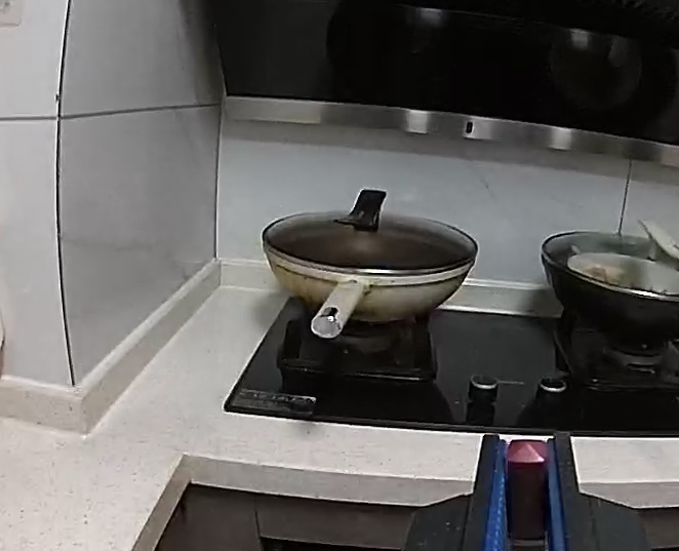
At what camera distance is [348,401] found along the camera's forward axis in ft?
2.674

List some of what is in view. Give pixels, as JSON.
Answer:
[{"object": "black glass hob", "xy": [493, 380]}]

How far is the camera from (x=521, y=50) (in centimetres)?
93.8

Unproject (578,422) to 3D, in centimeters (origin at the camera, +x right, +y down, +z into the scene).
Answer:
(30.6, 19.3, 76.3)

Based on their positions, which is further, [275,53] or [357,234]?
[275,53]

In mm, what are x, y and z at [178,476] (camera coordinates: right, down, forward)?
(-190, 217, 670)

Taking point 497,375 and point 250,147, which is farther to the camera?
point 250,147

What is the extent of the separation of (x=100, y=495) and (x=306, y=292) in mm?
391

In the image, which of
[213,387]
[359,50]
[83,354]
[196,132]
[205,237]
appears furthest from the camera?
[205,237]

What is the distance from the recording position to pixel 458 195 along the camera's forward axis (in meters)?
1.165

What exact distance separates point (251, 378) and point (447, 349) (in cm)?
32.4

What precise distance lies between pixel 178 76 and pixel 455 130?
1.593 feet

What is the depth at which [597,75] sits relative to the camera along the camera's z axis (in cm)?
94.3

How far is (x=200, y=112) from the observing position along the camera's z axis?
3.503 feet

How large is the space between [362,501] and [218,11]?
30.01 inches

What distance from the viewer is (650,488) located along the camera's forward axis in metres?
0.635

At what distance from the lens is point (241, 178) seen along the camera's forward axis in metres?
1.213

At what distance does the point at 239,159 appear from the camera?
120.3 centimetres
